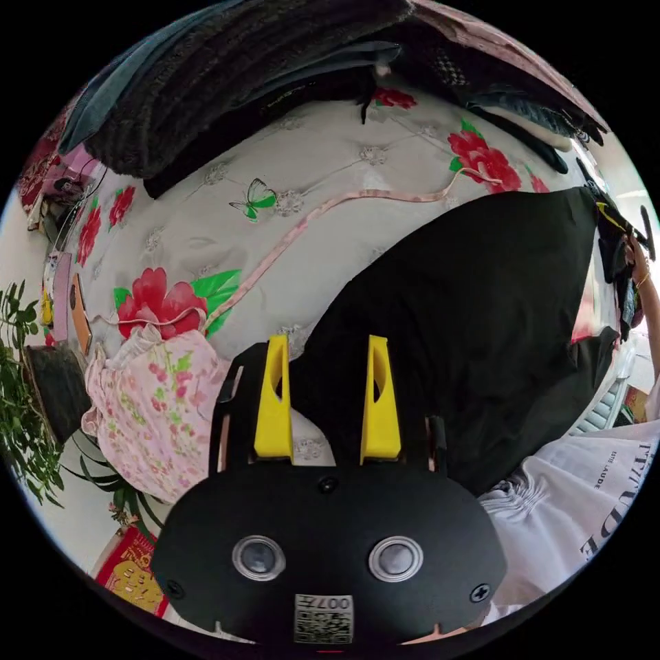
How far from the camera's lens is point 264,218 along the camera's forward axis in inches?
8.24

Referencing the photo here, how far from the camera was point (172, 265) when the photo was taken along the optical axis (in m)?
0.21

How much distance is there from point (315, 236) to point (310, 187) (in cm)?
7.3

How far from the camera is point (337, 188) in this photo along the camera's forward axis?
20.7 centimetres

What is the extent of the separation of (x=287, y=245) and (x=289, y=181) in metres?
0.10

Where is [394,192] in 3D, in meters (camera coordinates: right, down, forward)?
(0.081, -0.189, 0.209)

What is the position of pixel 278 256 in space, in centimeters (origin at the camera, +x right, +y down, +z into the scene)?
(-6.6, -9.5, 21.5)

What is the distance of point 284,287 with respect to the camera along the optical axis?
0.22m

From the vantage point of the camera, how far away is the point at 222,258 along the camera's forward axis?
0.21 metres

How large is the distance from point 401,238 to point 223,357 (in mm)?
273

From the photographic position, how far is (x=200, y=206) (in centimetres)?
20.2

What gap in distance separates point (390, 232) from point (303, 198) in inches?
4.63

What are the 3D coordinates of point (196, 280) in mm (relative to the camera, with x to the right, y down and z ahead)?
(-181, -73, 214)

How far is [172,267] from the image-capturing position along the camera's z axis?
21.1cm

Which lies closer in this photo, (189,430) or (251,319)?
(189,430)

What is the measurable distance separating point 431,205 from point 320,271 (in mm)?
182

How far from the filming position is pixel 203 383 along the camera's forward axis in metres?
0.17

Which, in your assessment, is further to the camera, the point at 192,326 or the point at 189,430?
the point at 192,326

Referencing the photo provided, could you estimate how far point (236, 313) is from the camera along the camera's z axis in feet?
0.72

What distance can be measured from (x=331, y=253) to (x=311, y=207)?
0.07 metres
